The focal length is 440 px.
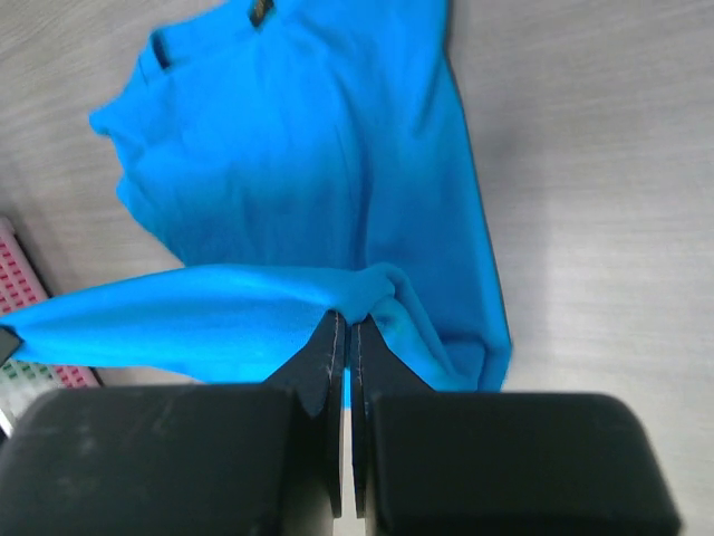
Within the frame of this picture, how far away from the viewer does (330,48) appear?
0.21 meters

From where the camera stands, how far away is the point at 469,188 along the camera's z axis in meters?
0.21

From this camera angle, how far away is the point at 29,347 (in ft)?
0.78

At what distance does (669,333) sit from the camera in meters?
0.19

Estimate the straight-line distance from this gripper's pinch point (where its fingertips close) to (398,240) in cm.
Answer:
9.1

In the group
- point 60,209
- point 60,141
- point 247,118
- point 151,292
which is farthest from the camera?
point 60,209

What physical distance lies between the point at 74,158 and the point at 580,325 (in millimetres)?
401

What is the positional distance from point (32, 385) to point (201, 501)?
0.54 meters

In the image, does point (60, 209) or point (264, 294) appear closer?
point (264, 294)

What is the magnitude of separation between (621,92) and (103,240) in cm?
40.7

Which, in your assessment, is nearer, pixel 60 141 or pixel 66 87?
pixel 66 87

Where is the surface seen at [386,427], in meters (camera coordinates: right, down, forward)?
(0.002, 0.012, 0.034)

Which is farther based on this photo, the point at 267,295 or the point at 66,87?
the point at 66,87

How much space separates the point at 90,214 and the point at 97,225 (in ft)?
0.04

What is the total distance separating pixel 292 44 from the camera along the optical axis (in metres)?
0.22

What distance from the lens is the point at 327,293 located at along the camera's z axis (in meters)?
0.15

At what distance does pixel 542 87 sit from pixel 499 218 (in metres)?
0.06

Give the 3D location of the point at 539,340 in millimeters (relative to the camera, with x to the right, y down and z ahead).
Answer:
(94, 38, 225)

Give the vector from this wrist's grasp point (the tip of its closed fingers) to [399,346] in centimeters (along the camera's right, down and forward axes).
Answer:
(1.8, 1.1, 1.2)

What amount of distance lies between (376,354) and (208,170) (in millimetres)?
221

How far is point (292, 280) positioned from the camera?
0.16 metres

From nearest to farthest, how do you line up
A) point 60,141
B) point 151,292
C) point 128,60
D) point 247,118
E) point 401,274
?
point 401,274 < point 151,292 < point 247,118 < point 128,60 < point 60,141

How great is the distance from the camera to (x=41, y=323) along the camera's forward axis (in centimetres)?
22.9

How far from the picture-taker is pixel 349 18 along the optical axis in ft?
0.66

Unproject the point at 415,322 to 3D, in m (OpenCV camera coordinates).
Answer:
(0.021, 0.020, 0.164)

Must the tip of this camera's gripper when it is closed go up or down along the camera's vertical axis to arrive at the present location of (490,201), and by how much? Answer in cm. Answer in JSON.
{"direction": "up", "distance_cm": 5.0}

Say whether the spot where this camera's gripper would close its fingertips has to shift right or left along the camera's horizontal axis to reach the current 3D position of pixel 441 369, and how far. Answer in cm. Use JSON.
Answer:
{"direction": "right", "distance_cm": 3.8}
